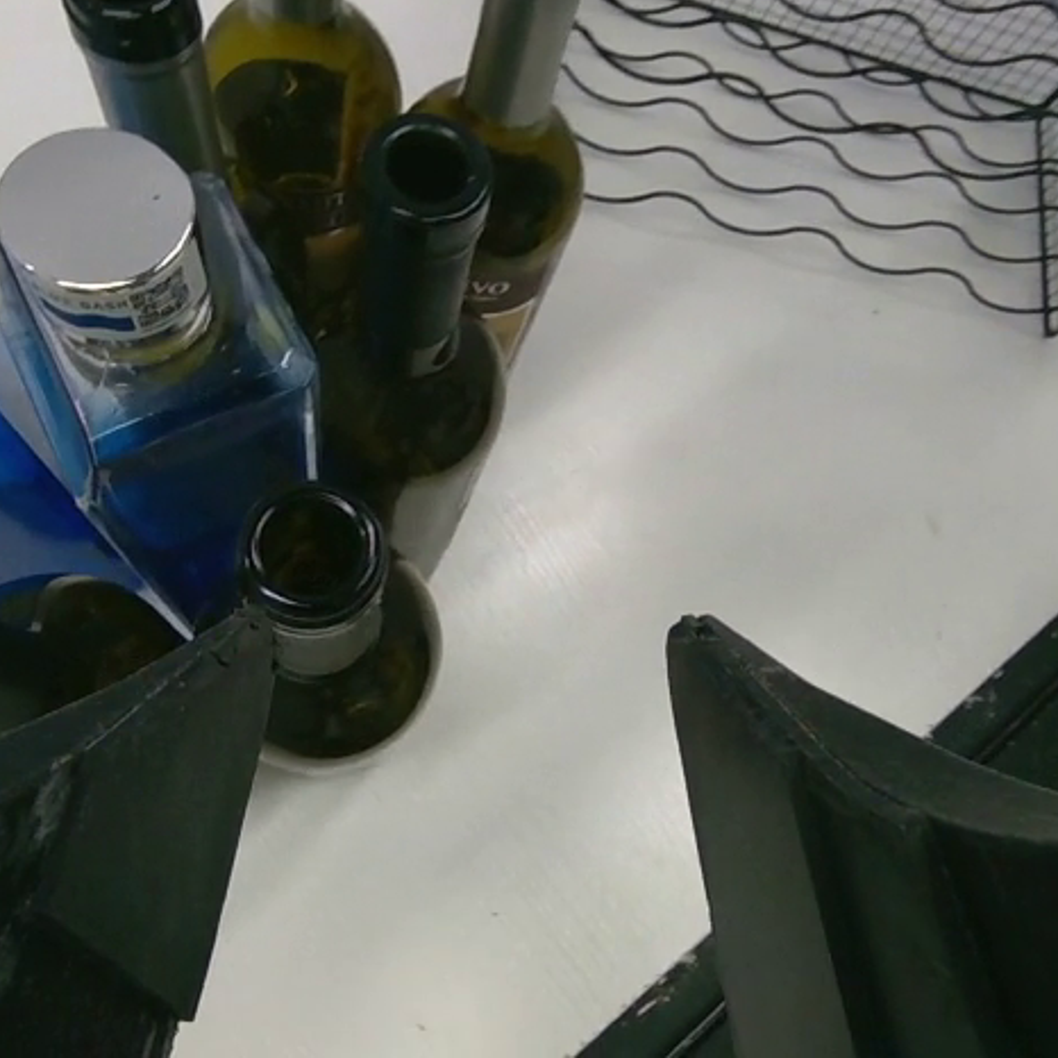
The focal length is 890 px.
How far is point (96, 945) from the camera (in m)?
0.08
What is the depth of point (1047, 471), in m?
0.56
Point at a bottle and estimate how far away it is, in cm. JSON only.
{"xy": [150, 332], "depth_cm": 17.2}
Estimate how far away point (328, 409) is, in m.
0.27
